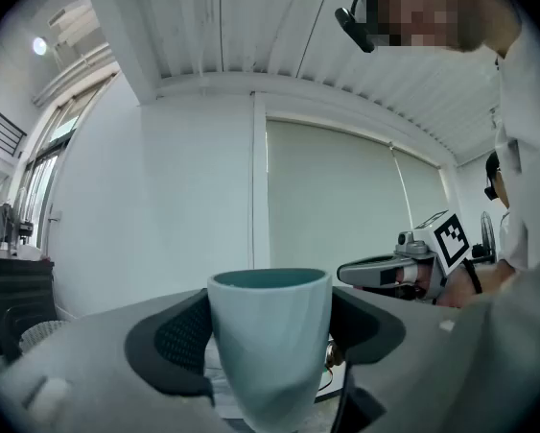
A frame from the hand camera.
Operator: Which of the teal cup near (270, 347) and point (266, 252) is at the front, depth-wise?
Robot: the teal cup near (270, 347)
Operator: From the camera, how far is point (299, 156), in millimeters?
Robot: about 1281 mm
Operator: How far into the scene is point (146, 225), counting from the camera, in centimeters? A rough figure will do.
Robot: about 76 cm
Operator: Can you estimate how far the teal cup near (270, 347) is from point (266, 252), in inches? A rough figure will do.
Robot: about 31 in
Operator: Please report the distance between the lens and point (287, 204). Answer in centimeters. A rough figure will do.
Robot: about 115 cm
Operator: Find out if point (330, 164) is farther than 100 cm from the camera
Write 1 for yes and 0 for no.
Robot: 1
